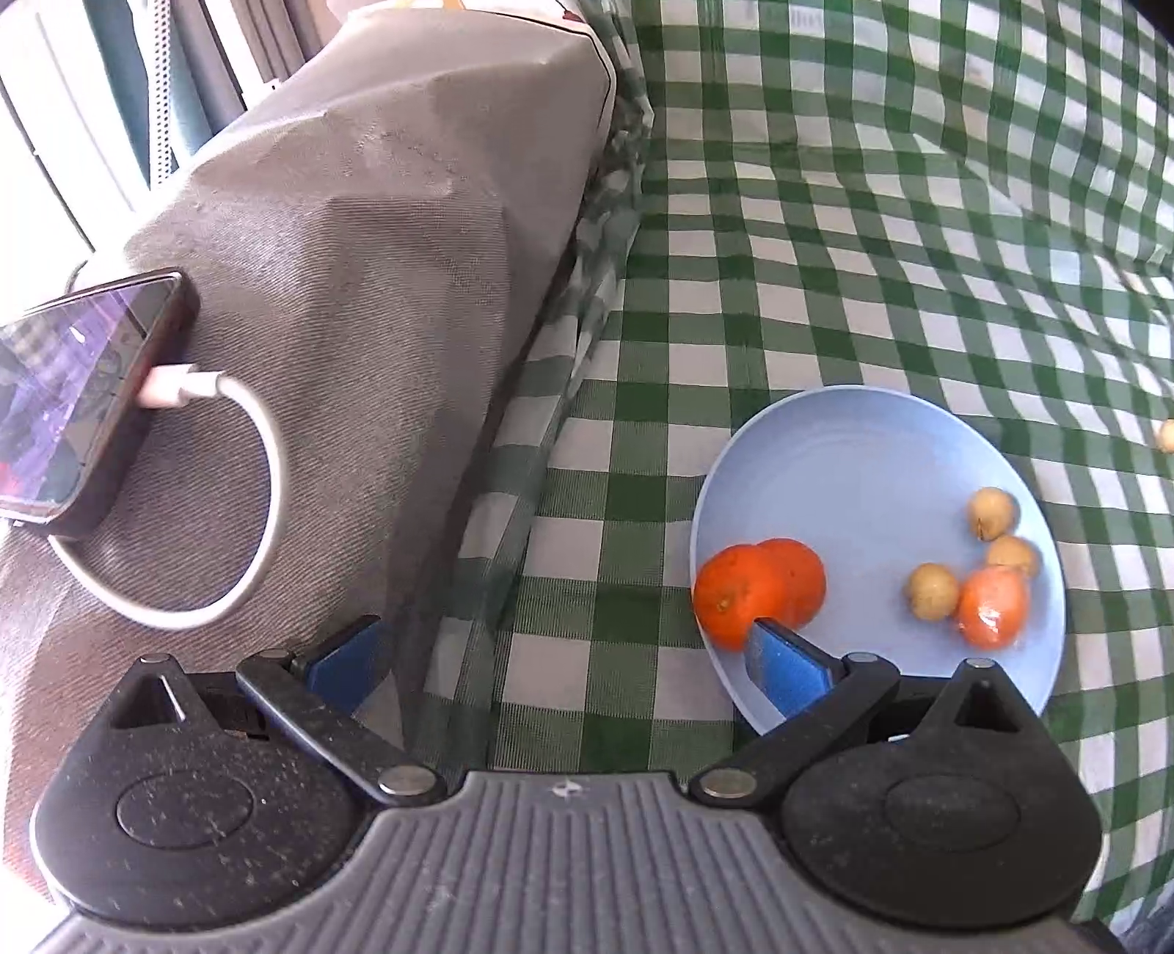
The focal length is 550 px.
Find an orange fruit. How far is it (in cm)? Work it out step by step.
Pixel: (739, 588)
Opposite edges: (699, 623), (776, 565)
Size in the image = √((776 - 699)² + (623 - 565)²) = 96 px
True size ≈ 3.3 cm
Depth = focal length · true size / size in the image = 550 · 3.3 / 96 = 18.9 cm
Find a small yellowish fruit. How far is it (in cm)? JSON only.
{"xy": [931, 588], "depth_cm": 19.9}
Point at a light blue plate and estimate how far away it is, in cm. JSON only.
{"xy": [870, 475], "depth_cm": 24.3}
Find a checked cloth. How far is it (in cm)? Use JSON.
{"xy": [927, 200], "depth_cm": 35.7}
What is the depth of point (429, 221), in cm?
18.5
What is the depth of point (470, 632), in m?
0.204
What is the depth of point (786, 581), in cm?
18.0
